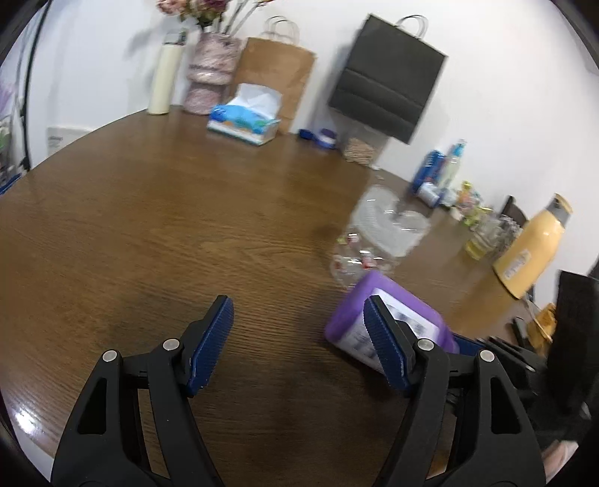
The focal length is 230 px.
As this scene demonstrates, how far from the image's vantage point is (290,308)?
0.606 ft

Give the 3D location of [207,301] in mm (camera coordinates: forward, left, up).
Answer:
(159, 68, -48)

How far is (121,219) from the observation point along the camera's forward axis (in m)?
0.179

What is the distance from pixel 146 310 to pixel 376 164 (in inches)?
31.55

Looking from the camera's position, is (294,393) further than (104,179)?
No

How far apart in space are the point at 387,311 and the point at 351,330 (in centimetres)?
4.8

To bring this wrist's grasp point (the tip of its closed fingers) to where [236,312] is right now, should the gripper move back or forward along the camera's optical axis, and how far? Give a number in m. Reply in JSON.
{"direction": "forward", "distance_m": 0.032}

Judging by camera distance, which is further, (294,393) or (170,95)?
(170,95)

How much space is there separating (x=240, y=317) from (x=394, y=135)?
61.5cm

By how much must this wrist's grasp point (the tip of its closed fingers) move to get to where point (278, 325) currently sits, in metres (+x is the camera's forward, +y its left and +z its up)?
(0.037, 0.015, -0.032)

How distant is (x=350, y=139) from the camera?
24.36 inches

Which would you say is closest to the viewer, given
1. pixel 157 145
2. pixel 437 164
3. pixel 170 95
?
pixel 157 145

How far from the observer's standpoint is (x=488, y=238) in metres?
0.448

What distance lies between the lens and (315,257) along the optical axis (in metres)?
0.247

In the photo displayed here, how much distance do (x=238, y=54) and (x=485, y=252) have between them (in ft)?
2.802

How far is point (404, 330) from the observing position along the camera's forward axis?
0.276 feet

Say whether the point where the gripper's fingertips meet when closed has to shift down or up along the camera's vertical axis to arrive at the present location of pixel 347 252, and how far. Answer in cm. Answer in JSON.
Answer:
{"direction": "up", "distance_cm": 2.2}

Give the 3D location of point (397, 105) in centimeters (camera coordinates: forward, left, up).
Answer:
(51.1, -26.9, 36.0)

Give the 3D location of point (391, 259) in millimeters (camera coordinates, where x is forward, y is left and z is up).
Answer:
(186, -80, -18)

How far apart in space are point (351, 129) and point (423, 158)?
1.082 feet

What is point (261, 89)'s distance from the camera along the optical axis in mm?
441

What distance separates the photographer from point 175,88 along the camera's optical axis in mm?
537

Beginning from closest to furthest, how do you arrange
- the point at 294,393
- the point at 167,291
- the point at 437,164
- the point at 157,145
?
the point at 294,393 < the point at 167,291 < the point at 157,145 < the point at 437,164

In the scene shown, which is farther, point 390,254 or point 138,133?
point 138,133

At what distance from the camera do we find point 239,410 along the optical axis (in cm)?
10.8

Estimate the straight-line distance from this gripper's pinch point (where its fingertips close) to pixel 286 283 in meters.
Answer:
0.074

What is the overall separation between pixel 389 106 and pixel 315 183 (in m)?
0.354
